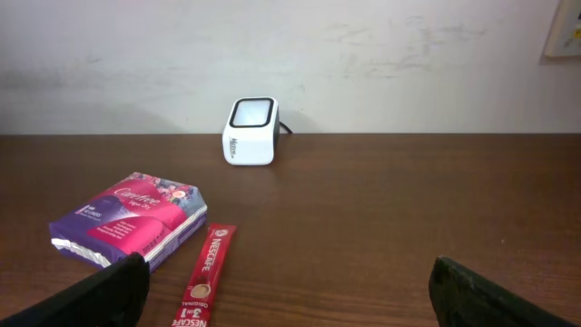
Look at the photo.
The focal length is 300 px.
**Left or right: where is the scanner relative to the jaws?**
left

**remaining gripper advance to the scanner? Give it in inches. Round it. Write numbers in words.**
sixteen inches

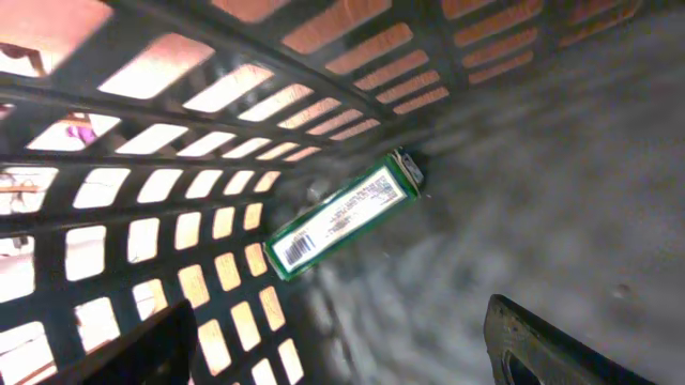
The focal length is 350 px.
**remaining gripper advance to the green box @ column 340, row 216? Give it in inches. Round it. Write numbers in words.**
three inches

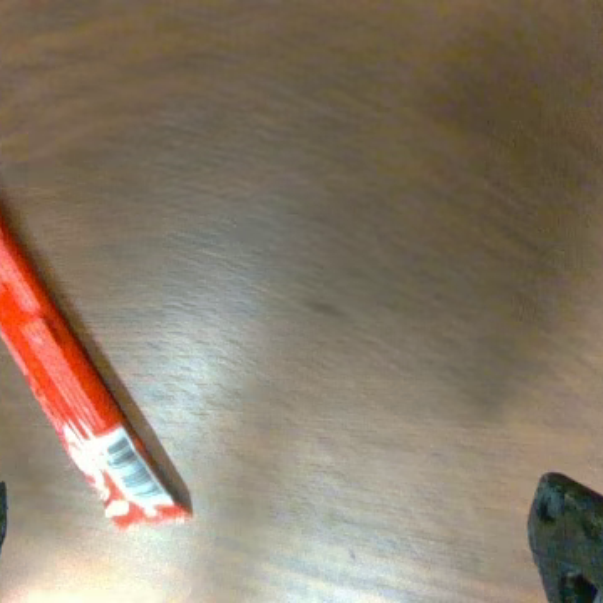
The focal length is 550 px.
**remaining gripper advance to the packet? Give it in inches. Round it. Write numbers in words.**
three inches

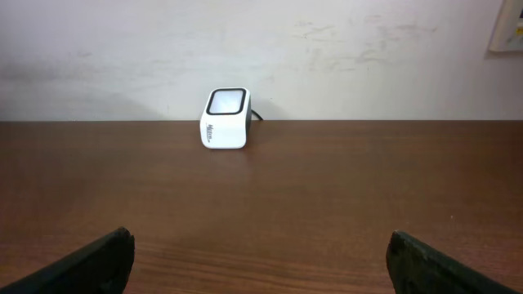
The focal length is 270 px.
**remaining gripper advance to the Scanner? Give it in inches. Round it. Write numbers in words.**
sixteen inches

